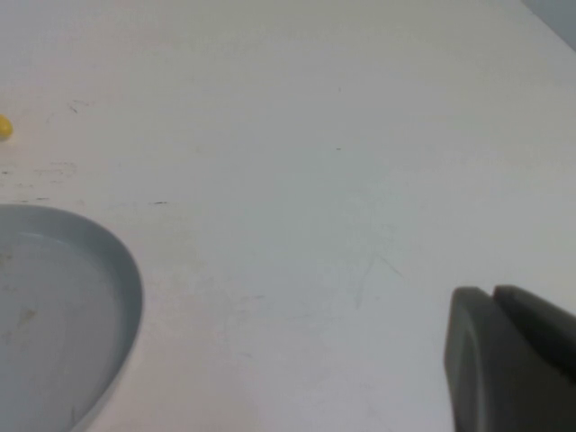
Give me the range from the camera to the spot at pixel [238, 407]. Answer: Approximately 26.1 centimetres.
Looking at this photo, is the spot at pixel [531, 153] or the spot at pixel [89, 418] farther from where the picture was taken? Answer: The spot at pixel [531, 153].
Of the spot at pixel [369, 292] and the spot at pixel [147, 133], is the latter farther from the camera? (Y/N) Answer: Y.
